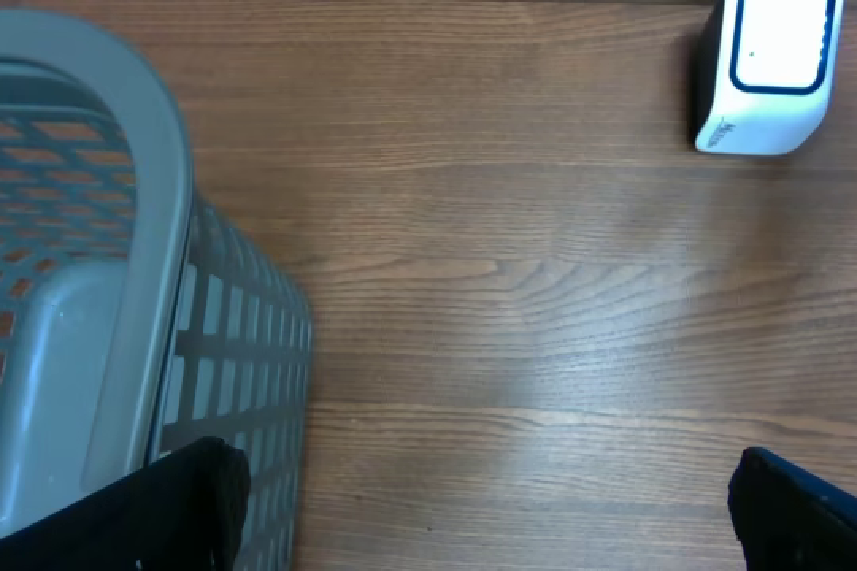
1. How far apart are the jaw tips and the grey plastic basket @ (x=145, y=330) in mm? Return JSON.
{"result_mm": 116}
